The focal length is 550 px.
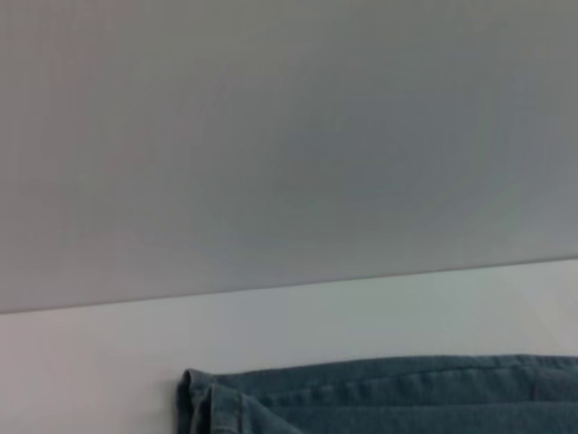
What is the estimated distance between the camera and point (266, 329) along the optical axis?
368mm

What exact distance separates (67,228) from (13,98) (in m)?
0.084

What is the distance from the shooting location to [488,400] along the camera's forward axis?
36.2 centimetres

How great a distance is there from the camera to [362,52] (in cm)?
27.8

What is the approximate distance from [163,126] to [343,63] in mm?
95

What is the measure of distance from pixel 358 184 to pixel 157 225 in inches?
5.01

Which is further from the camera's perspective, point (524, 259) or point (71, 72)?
point (524, 259)

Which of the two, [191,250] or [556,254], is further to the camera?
[556,254]

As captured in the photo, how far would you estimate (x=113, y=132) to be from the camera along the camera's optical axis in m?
0.259

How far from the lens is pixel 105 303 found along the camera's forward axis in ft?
1.150

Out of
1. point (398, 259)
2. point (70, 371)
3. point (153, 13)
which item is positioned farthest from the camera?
point (398, 259)

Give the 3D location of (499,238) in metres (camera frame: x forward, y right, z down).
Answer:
(0.463, 0.181, 0.016)

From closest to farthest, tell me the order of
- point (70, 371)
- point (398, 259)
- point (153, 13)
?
point (153, 13) < point (70, 371) < point (398, 259)

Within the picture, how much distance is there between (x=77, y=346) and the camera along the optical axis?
1.057 ft

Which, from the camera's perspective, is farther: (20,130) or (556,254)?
(556,254)

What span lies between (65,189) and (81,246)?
0.144 feet

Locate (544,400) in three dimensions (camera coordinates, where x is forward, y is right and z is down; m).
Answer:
(0.376, 0.177, 0.122)

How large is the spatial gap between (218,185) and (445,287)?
0.773 ft

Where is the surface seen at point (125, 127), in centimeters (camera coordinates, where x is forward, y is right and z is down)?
(26.0, -7.4, -4.3)

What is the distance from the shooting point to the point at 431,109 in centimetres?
32.5

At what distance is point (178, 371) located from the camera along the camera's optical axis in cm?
32.4

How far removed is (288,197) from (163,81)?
114 millimetres

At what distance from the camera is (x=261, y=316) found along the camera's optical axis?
0.376 meters
